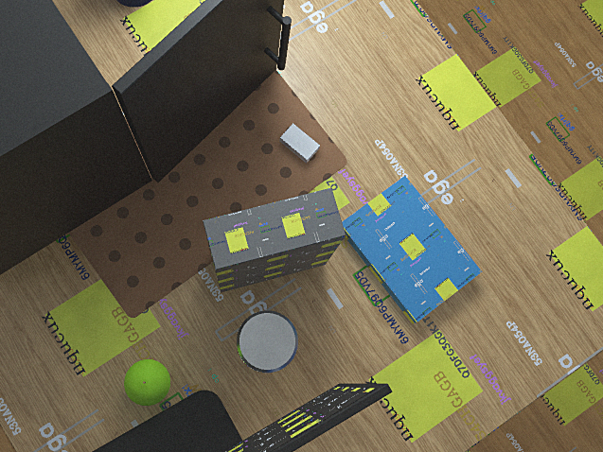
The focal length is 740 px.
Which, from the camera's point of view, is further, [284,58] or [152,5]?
[152,5]

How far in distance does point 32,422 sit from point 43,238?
0.824 feet

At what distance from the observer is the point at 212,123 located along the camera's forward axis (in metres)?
1.070

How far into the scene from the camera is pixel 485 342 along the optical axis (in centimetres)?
107.0

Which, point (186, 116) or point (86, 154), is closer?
point (86, 154)

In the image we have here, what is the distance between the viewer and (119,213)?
1.064m

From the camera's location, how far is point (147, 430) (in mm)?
998

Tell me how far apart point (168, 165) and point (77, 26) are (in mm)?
276

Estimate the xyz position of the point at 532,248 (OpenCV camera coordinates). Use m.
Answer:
(0.341, 0.033, 1.106)

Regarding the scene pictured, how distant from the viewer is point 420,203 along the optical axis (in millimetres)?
1076

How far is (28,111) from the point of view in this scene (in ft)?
2.403

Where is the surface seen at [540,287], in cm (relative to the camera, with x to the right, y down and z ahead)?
(34.8, 9.1, 109.4)

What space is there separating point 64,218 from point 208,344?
26.4 cm

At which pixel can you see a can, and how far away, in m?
(267, 341), 1.011 m

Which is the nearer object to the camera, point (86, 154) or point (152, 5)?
point (86, 154)

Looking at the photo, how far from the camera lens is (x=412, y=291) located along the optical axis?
1048 millimetres

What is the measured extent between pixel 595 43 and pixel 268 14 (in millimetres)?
1275

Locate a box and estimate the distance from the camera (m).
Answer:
(274, 239), 0.852 m

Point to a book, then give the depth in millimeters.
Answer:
[409, 250], 1061 millimeters

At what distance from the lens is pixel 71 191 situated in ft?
3.015
